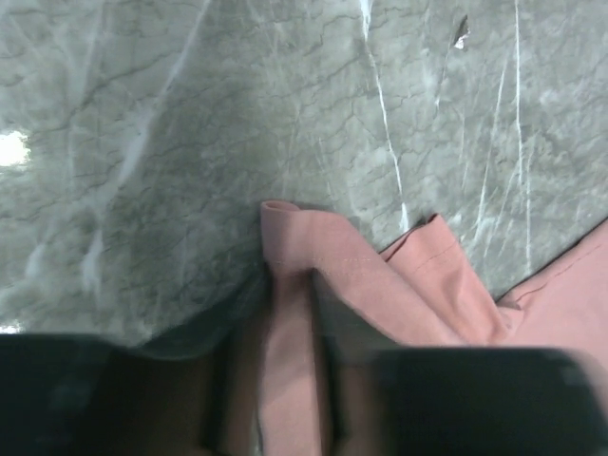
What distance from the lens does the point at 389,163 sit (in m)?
0.177

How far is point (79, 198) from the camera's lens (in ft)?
0.384

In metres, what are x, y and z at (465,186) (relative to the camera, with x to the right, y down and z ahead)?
(0.091, -0.025, 0.209)

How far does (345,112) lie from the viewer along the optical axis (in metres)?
0.158

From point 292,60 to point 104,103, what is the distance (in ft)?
0.223

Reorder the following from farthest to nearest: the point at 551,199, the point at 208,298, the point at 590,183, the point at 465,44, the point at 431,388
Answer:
the point at 590,183 → the point at 551,199 → the point at 465,44 → the point at 208,298 → the point at 431,388

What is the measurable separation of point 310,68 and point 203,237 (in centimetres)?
7.8

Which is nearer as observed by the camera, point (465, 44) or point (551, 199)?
point (465, 44)

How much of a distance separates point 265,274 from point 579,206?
0.261 metres

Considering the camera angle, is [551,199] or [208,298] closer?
[208,298]

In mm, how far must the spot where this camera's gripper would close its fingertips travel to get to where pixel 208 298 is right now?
33

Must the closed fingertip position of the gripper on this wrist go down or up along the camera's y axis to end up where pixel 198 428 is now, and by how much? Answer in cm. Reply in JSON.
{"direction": "down", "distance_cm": 2.2}

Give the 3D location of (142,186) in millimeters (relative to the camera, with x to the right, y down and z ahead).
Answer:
(-54, -15, 126)

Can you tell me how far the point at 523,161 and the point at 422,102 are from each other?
99 mm

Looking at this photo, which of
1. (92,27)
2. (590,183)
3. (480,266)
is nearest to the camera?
(92,27)

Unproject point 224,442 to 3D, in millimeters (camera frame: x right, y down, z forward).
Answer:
(-20, 56, 97)

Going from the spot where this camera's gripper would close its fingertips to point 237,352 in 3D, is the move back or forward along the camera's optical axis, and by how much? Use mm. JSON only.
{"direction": "back", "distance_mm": 37}

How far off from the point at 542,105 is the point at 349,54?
149 mm

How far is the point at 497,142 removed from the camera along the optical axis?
21.3cm

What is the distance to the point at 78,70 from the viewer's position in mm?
109

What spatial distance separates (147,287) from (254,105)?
7.7 centimetres

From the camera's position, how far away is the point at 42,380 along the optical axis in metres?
0.035

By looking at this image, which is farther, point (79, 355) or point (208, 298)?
point (208, 298)

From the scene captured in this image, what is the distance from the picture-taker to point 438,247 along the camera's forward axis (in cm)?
19.9

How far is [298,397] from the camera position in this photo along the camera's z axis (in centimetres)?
17.7

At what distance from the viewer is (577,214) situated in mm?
282

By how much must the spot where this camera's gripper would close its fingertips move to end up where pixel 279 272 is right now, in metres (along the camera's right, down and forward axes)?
(-0.004, 0.000, 0.009)
